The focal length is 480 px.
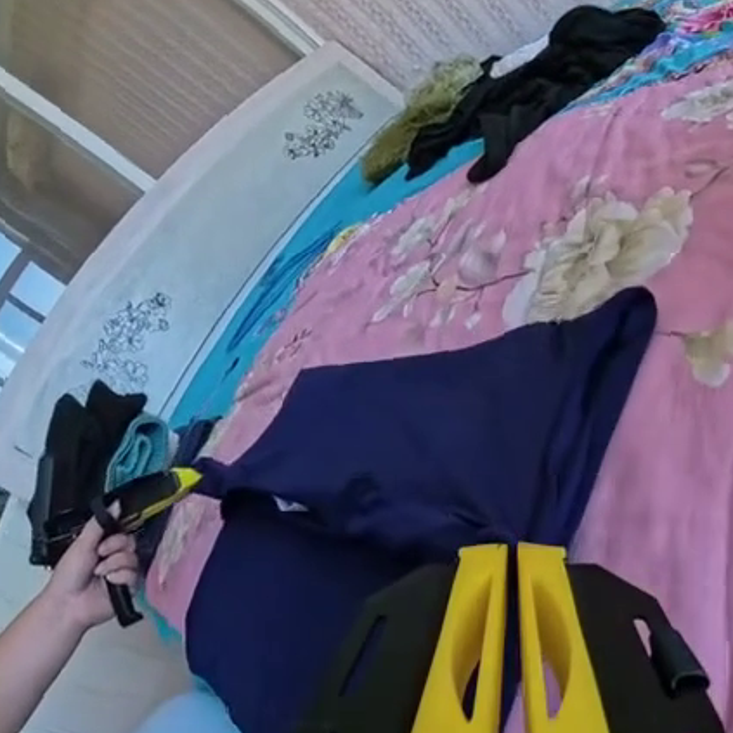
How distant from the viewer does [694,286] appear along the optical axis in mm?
245

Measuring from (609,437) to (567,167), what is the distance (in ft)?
1.243

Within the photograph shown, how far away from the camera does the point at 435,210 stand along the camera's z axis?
69.5cm

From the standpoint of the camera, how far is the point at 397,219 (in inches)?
33.42

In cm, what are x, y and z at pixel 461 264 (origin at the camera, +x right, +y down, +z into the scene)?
(9.5, -11.0, 51.9)

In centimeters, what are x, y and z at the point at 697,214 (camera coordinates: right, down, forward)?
(21.3, -12.4, 28.9)

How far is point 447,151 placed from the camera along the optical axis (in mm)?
961

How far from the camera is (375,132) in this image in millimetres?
1807

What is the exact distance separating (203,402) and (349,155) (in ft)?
3.418

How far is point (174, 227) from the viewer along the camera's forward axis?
4.761 feet

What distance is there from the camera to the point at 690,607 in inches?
5.20

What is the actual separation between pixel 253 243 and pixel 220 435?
0.888 meters

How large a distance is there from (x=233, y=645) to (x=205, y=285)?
1218mm

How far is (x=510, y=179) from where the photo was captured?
0.571 m

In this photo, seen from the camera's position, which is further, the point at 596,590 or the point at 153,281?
the point at 153,281

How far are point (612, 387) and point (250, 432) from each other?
553mm

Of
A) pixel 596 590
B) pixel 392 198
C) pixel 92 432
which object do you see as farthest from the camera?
pixel 392 198

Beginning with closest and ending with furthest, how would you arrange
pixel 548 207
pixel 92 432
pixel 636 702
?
pixel 636 702 < pixel 548 207 < pixel 92 432

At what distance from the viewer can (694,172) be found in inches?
12.72

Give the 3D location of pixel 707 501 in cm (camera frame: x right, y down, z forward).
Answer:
(13.4, 4.6, 15.4)

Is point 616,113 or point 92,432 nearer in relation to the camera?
point 616,113

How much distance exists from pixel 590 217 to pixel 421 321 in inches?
7.46

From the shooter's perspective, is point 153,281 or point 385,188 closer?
point 385,188
